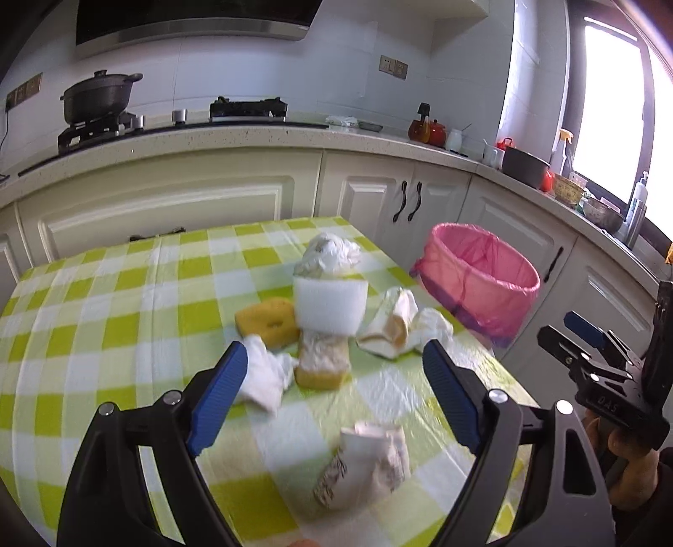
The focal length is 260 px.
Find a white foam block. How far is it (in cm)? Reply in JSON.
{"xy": [330, 305], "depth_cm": 25.6}
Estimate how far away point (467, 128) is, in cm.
95.0
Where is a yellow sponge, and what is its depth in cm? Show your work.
Position in the image: (267, 322)
Edge pixels: (239, 335), (295, 316)
Size in pixels = √((295 - 239)² + (335 - 316)²) = 59 px
Real size ≈ 6.3 cm
Distance from the camera = focal length · real size / size in pixels = 260 · 6.3 / 59 = 27.8 cm
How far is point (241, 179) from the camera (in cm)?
48.2
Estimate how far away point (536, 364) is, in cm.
67.2
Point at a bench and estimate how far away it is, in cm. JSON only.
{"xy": [126, 295], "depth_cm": 29.0}
